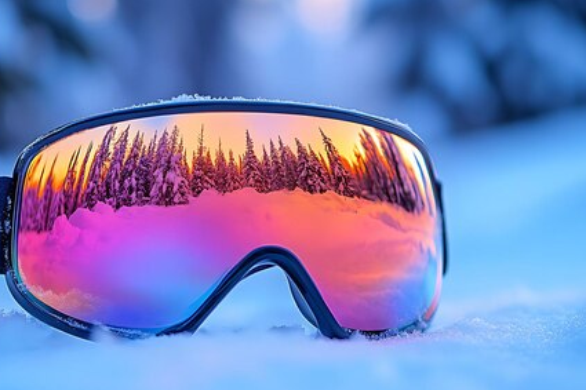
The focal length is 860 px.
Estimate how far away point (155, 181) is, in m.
0.332
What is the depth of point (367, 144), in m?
0.361
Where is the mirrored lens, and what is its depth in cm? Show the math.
Location: (228, 207)
Opposite edges: (21, 215), (439, 215)
Size in pixels = 439 - 21 = 418 px
True size ≈ 16.4 cm
Depth = focal length · true size / size in pixels = 860 · 16.4 / 418 = 33.7 cm
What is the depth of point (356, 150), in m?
0.355
